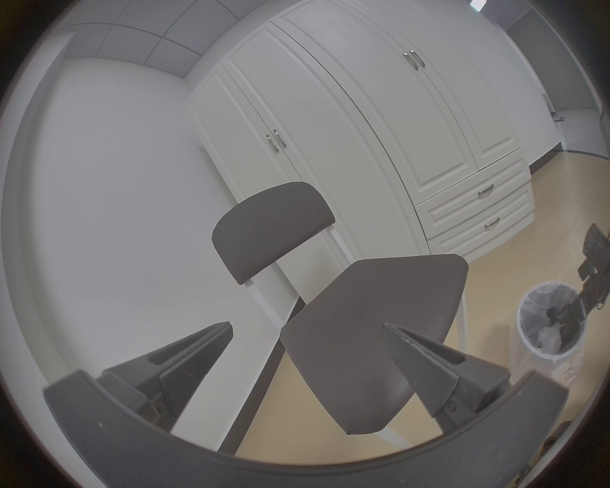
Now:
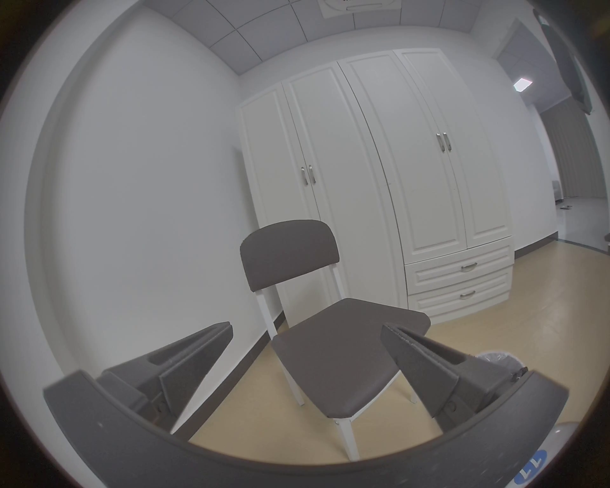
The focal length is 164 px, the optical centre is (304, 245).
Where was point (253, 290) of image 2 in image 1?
[240, 282]
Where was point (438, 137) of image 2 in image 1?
[407, 56]
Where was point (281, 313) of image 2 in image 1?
[298, 297]
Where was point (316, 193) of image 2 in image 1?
[290, 156]
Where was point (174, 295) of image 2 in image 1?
[177, 312]
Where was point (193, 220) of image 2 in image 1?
[174, 230]
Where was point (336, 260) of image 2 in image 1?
[332, 221]
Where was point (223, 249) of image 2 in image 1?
hidden
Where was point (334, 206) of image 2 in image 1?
[314, 164]
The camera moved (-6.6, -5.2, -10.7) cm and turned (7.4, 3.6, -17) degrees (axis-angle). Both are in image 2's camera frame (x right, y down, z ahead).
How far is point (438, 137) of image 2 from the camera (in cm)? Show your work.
Same point in image 1: (407, 56)
Lens distortion: too large to triangulate
Depth by eye ≈ 63.6 cm
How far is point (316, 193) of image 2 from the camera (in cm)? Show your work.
Same point in image 1: (290, 156)
Lens distortion: too large to triangulate
Depth by eye ≈ 89.4 cm
